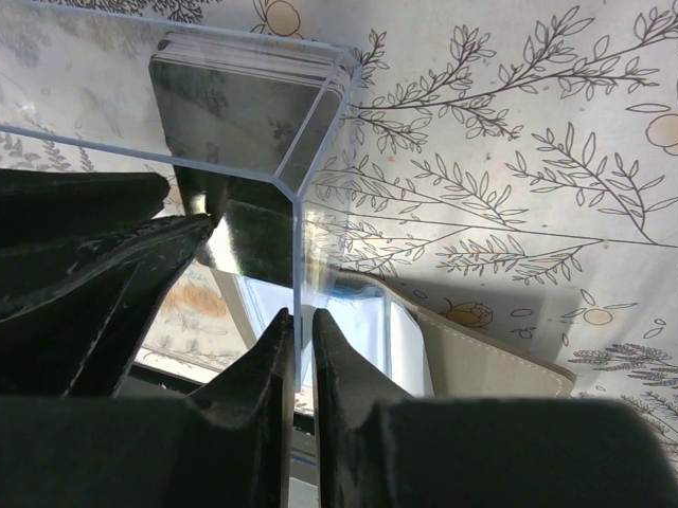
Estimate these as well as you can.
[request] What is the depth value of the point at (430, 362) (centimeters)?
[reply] Depth: 20.0 cm.
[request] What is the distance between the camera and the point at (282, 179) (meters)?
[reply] Approximately 0.112 m.
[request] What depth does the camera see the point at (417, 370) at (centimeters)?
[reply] Approximately 19.6 cm.
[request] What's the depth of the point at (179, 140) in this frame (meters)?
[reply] Its depth is about 0.131 m.
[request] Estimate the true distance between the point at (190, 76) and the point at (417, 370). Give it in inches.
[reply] Straight line: 5.6 in.
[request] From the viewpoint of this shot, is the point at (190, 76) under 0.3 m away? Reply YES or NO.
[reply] YES
